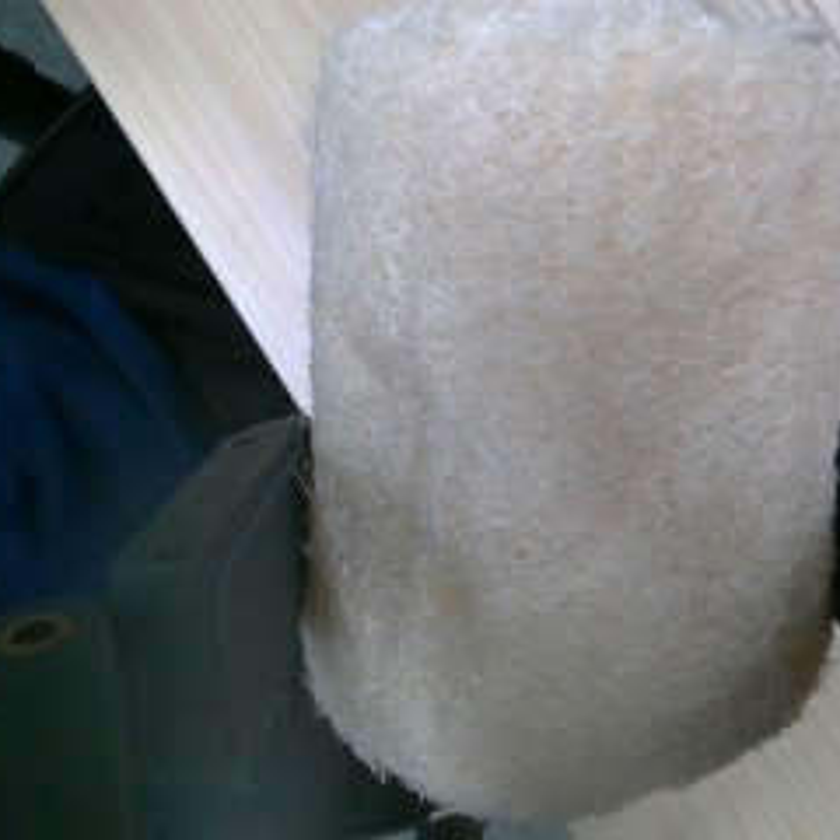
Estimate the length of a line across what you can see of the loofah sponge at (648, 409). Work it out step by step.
Actual size ~ 5.3 cm
Edge pixels: (317, 403), (839, 414)
Size in pixels = sqrt((839 - 317)**2 + (414 - 403)**2) = 522 px
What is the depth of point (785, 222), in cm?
6.7
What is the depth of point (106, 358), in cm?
34.5
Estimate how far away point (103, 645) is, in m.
0.06
